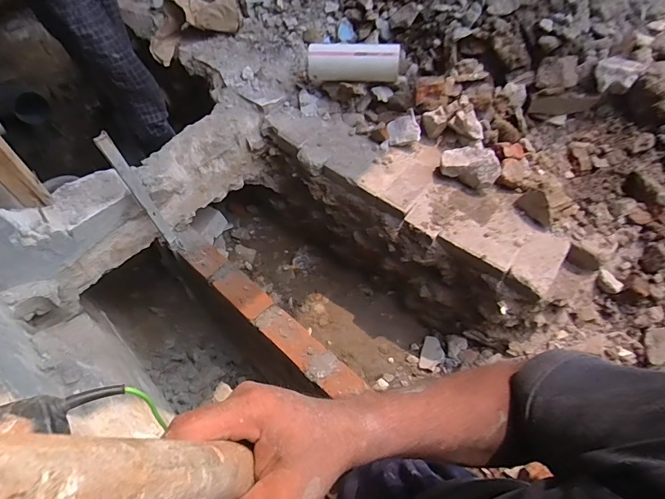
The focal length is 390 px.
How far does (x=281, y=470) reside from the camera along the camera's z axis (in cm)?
22.7

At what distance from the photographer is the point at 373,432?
0.869 feet

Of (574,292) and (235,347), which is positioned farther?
(235,347)

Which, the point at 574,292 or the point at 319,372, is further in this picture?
the point at 574,292

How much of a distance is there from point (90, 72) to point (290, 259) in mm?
1030

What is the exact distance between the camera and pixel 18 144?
2.185m

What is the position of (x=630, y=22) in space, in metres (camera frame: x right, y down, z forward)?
(1.040, -0.792, 1.354)

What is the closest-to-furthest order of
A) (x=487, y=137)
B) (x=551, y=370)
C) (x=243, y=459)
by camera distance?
(x=243, y=459) < (x=551, y=370) < (x=487, y=137)

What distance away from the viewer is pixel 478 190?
4.010ft

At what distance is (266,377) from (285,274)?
419 millimetres

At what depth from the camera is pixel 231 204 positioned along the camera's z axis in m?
1.796

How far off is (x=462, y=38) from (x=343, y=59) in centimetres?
44.0

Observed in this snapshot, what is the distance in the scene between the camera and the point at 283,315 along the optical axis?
3.737 ft

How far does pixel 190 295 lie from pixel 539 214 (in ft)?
4.173

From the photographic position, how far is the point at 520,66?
4.272 feet

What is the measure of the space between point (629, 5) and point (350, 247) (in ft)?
4.245

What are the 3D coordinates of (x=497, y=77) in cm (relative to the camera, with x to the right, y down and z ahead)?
(58.7, -61.4, 138.2)

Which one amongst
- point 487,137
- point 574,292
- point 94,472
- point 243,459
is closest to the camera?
point 94,472

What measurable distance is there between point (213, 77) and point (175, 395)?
1203 millimetres

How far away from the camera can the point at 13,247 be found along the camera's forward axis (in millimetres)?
920

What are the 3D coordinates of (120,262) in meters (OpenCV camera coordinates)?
(-0.656, 0.040, 1.202)

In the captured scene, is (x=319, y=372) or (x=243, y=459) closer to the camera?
(x=243, y=459)

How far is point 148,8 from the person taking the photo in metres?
1.840
